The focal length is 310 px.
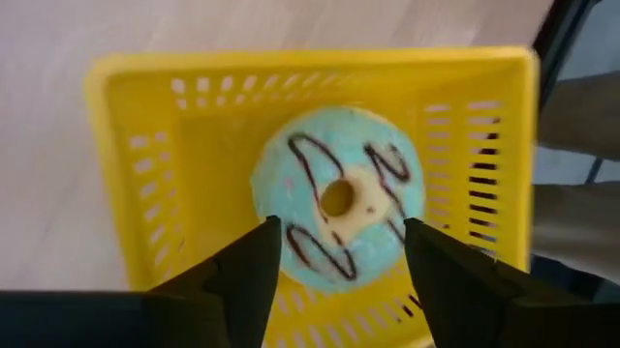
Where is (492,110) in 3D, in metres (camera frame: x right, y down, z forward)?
(0.080, -0.030, 0.138)

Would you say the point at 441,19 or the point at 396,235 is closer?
the point at 396,235

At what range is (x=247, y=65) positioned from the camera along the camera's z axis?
8.1cm

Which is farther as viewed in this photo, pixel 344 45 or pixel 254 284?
pixel 344 45

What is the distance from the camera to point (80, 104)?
0.391ft

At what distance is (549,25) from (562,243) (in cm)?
58.2

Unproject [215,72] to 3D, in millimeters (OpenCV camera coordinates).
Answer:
(-26, -28, 82)

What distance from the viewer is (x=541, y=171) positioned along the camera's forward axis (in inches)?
42.18

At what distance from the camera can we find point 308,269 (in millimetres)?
125

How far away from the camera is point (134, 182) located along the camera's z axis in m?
0.09

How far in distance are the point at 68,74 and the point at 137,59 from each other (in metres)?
0.07

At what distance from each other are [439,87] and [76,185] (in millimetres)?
167

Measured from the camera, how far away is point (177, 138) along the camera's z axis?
0.13 meters

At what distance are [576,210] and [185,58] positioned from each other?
759mm

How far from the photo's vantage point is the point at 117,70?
72 mm

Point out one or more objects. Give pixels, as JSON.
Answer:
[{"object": "yellow slotted basket", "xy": [155, 145]}]

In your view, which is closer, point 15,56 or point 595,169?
point 15,56

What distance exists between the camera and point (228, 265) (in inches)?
2.77
